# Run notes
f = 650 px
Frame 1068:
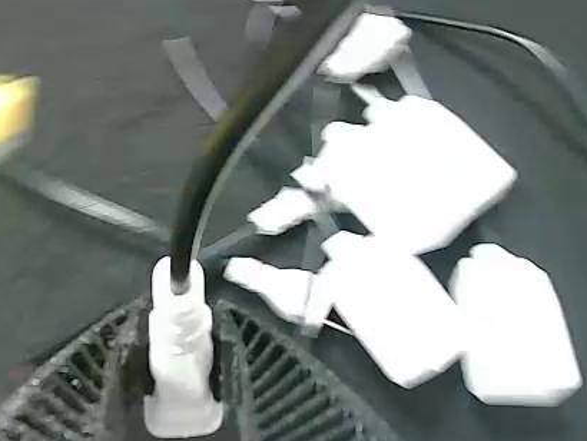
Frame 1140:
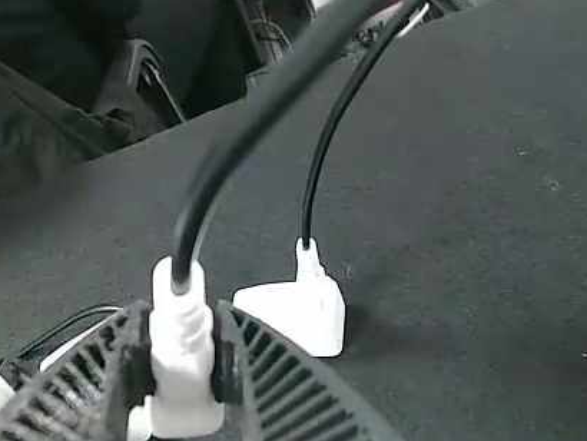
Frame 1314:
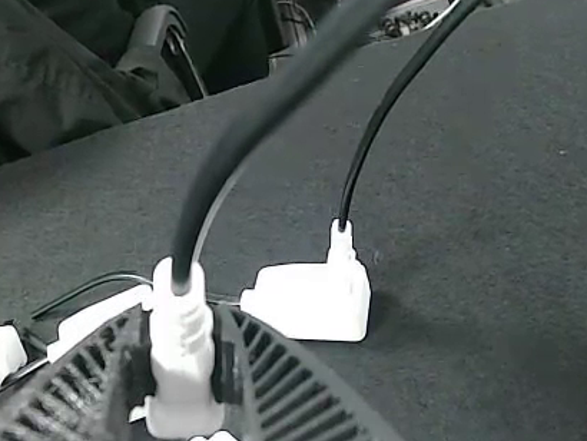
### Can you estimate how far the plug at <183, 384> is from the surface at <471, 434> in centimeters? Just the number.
14.9

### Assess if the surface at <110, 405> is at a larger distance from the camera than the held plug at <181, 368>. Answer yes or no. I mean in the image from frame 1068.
No.

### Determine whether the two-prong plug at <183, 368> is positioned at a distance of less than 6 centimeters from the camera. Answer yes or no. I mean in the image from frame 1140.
No.

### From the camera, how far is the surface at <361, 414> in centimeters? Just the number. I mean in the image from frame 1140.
9.9

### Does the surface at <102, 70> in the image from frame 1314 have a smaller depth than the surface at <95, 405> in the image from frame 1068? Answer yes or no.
No.

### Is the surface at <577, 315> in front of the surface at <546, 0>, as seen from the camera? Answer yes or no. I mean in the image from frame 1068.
Yes.

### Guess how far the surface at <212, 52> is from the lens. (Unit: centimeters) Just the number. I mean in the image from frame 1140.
119.6

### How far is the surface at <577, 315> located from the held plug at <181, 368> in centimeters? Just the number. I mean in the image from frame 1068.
18.4

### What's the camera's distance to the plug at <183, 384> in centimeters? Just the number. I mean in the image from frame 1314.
12.6

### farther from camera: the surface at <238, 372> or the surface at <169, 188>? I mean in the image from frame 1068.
surface at <169, 188>

